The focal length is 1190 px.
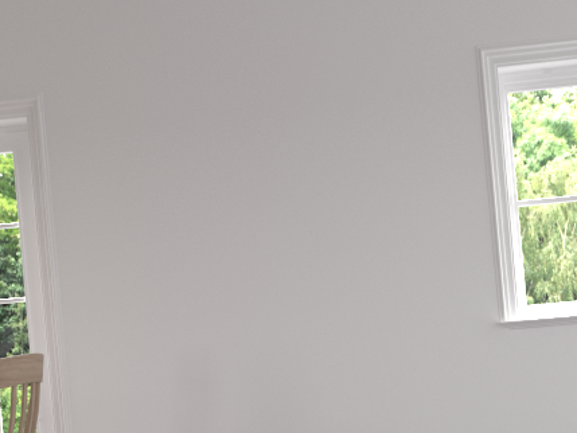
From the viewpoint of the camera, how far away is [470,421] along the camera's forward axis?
5.30 metres

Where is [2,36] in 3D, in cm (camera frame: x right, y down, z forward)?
(-133, -83, 561)

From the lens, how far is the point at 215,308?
5.43 m

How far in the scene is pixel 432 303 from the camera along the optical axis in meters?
5.36

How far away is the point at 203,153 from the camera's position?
550 centimetres

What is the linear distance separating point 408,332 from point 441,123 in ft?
3.13

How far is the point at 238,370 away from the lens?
539 centimetres

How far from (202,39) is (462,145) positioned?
1275 mm

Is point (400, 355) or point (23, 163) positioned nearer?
point (400, 355)

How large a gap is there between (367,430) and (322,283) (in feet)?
2.30

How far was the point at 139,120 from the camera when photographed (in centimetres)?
553

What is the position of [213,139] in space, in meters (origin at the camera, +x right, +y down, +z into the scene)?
(-0.34, -0.35, 5.50)

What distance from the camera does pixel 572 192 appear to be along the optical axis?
558cm

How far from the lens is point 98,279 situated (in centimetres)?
547

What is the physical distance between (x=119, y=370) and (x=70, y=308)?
36 cm

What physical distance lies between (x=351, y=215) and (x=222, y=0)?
115cm

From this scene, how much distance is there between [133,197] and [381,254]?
116 centimetres

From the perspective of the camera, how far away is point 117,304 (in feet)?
17.9

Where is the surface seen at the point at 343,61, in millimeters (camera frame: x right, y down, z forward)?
(248, -696, 5489)
